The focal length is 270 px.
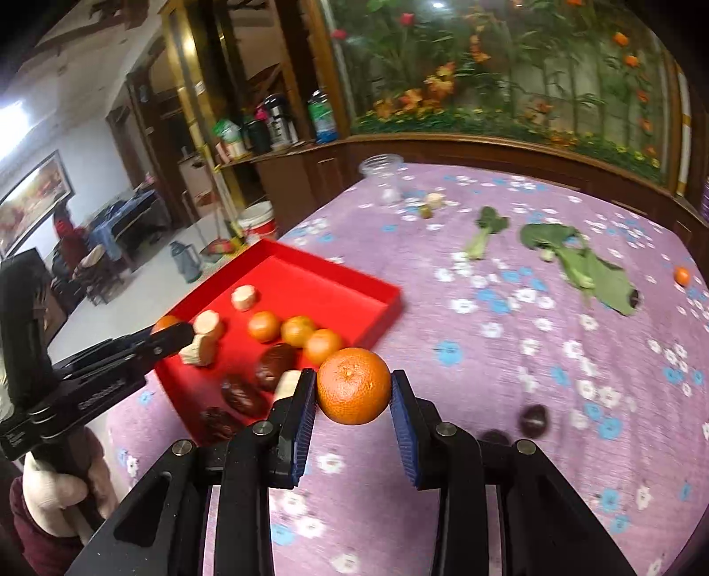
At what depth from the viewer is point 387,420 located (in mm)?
205

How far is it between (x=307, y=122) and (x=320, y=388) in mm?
1639

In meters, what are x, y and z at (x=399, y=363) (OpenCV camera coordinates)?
(0.046, 0.053, 0.243)

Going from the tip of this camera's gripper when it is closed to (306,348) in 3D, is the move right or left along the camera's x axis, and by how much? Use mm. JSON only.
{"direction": "left", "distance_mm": 41}

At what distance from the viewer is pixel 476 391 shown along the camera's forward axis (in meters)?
0.204

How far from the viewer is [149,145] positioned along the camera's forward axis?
2.275 metres

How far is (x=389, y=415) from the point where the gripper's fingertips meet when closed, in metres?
0.099

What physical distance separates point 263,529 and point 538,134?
1.417 metres

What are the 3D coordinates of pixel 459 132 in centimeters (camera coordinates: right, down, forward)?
(51.5, -81.4, 101.6)

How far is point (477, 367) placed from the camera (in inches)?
8.68

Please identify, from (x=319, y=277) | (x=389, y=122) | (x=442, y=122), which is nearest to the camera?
(x=319, y=277)

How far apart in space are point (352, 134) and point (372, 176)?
1.108 meters

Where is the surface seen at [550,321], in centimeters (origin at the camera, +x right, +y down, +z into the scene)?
(21.2, 1.7, 23.0)

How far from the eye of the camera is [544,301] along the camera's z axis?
25.0cm

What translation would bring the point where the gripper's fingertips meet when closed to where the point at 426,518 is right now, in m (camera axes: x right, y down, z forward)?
(0.052, 0.110, 0.011)

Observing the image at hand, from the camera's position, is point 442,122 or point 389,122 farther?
point 389,122

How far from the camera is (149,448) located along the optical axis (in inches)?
8.00

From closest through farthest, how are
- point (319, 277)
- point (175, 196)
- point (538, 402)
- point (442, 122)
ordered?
point (538, 402) < point (319, 277) < point (442, 122) < point (175, 196)

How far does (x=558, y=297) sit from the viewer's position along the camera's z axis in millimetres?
250

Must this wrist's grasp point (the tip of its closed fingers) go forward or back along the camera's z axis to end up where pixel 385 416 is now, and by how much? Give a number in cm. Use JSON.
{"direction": "forward", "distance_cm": 7.8}

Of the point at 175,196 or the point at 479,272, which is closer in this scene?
the point at 479,272

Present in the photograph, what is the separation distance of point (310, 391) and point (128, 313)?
105.91 inches

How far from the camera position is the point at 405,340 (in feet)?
0.855

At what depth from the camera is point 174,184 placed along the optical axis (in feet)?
9.180

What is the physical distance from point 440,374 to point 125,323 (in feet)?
8.507

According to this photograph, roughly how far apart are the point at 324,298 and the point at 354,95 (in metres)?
1.406

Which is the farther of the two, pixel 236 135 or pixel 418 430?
pixel 236 135
